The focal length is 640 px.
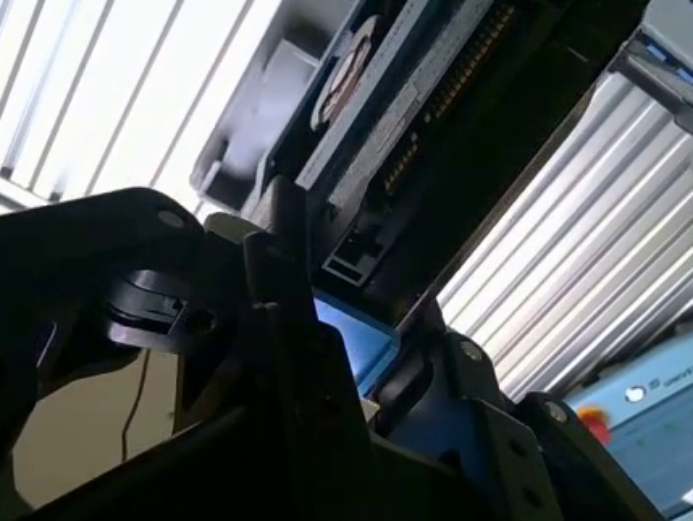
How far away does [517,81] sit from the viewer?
11.9 centimetres

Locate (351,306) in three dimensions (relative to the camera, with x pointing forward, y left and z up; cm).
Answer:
(13.2, -0.1, -1.0)

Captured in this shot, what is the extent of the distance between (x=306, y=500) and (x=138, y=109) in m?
0.438

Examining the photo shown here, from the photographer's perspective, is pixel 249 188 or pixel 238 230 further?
pixel 249 188

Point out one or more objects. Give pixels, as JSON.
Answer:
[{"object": "blue bracket", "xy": [349, 343]}]

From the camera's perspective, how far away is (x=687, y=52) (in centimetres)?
28.5

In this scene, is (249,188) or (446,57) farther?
(249,188)

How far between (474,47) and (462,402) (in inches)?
2.51

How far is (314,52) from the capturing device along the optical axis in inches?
16.16

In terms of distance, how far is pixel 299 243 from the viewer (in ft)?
0.420

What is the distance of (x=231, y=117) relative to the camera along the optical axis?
0.457 metres

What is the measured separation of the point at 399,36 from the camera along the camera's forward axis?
14.0cm

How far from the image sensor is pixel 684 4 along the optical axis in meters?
0.275

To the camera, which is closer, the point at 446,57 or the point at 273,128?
the point at 446,57

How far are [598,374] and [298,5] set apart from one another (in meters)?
0.408

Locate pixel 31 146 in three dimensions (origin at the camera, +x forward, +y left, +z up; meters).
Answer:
(0.469, 0.237, 0.086)

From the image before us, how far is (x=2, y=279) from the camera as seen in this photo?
0.255ft

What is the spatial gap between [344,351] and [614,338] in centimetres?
54.2
